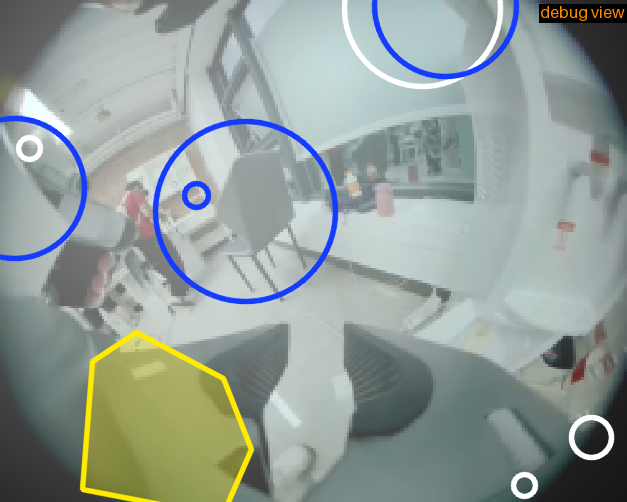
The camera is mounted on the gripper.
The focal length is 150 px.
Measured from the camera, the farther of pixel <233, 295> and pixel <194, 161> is pixel <194, 161>.
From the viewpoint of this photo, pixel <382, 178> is 875 mm away.
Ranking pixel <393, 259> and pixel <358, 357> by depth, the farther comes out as pixel <393, 259>.
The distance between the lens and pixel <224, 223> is 588 mm.
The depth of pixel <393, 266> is 672 mm.
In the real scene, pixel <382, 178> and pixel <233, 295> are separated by 1492 mm, point to point.
